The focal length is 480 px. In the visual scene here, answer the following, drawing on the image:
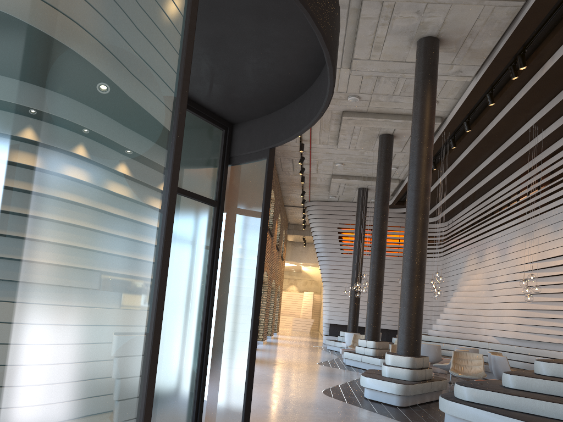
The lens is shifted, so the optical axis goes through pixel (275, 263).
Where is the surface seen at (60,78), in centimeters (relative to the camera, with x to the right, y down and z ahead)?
(-56, -48, 126)

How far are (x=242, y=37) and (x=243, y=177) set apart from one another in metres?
1.34

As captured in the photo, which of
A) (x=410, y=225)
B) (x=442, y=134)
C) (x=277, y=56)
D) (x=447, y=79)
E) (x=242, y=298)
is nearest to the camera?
(x=277, y=56)

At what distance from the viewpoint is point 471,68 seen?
8.97 metres

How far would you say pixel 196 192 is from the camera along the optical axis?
3.73 meters

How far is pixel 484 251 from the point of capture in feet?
47.2

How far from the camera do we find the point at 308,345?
1874 centimetres

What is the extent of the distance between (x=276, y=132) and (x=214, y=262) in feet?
3.68

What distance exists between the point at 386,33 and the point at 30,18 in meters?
8.00

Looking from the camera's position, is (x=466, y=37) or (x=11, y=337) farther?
(x=466, y=37)

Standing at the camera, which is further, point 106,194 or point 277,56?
point 277,56

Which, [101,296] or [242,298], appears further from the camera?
[242,298]

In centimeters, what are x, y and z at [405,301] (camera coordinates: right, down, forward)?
(206, 61, 772)

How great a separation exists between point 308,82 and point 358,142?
1053 cm

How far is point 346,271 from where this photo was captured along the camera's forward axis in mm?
20761

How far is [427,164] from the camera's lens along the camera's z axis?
7890 millimetres

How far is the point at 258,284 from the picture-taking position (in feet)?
11.8

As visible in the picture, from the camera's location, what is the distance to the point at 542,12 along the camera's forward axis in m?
7.15

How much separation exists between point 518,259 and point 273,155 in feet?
33.3

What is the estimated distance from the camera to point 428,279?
19.5 meters

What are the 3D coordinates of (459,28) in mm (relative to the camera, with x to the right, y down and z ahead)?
(2961, -3787, 7821)

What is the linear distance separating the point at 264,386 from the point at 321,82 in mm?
5722

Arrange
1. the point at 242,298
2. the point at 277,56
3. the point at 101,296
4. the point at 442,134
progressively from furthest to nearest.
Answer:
1. the point at 442,134
2. the point at 242,298
3. the point at 277,56
4. the point at 101,296
